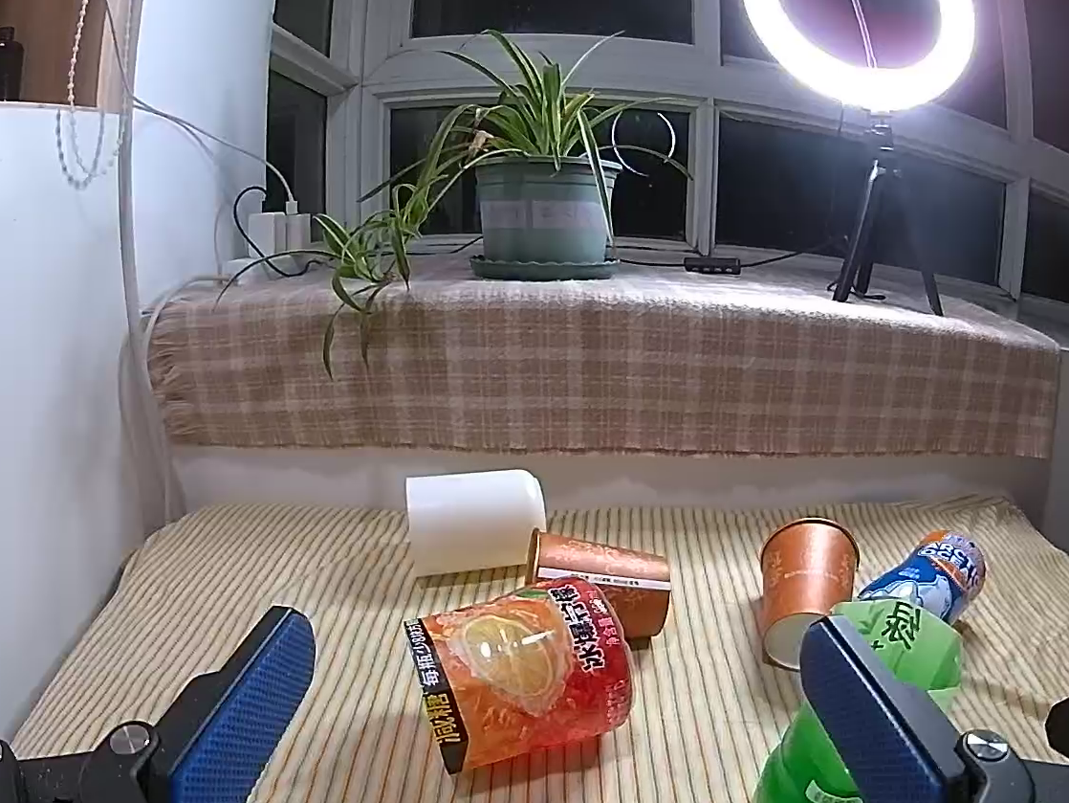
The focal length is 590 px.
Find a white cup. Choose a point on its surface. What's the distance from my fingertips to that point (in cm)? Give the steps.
Where the fingertips would meet: pixel (549, 607), depth ≈ 13.1 cm
White cup: pixel (478, 520), depth ≈ 39.4 cm
Ahead = object depth - fingertip depth = 39.4 - 13.1 = 26.3 cm
Right of the fingertips ≈ -4.8 cm
Down from the fingertips ≈ 1.0 cm
Total distance = √(ahead² + right² + down²) = √(26.3² + (-4.8)² + 1.0²) = 26.8 cm
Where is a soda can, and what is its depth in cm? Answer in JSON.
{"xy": [940, 576], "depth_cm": 30.2}
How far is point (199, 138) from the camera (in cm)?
48.5
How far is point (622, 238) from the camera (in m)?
1.15
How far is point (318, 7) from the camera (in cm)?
83.6
